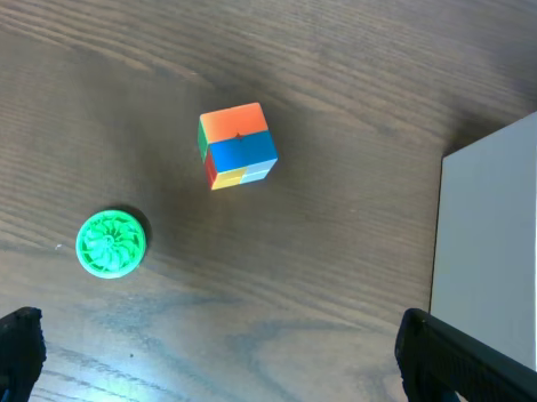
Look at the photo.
Which way, and how far, should the hand shift sideways to be centered on the green round toy at pixel (112, 238)? (in inches) Positive means right. Answer: -3
Along the approach direction, how far is the multicoloured cube at pixel (239, 154) past the fingertips? (in inches) Answer: 8
How far should the end effector advance along its axis to be level with the green round toy at pixel (112, 238)? (in inches) Answer: 7
